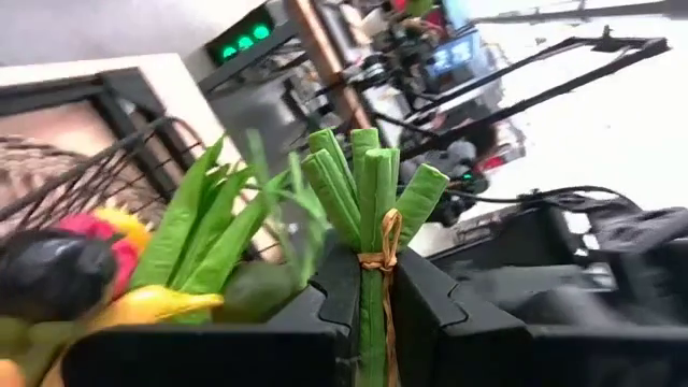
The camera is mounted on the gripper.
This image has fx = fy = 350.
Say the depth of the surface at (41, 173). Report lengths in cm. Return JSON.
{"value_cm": 29.9}
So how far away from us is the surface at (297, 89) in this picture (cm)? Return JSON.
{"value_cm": 237.9}
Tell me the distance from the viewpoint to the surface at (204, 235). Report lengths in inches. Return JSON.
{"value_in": 12.6}
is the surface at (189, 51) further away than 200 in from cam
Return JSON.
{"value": false}
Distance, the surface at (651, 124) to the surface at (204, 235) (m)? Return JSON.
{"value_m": 4.668}
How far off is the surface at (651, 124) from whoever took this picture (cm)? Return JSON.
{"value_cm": 354.6}
